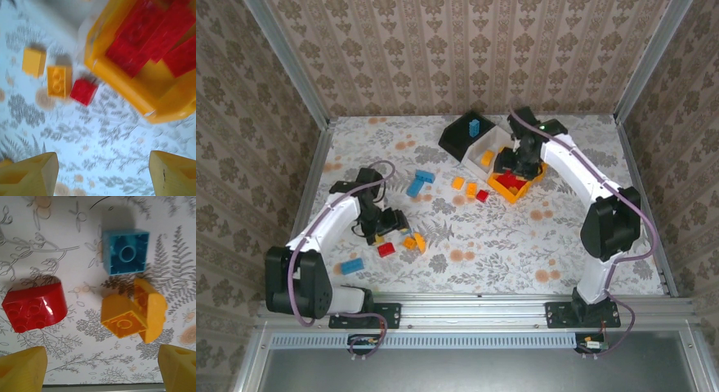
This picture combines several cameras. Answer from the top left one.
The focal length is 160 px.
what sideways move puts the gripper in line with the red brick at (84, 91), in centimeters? Close to 2.5 centimeters left.
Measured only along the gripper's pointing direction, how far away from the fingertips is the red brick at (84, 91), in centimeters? Roughly 14.7 centimeters ahead of the tips.
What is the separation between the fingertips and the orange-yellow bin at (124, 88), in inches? It measures 4.4 inches.
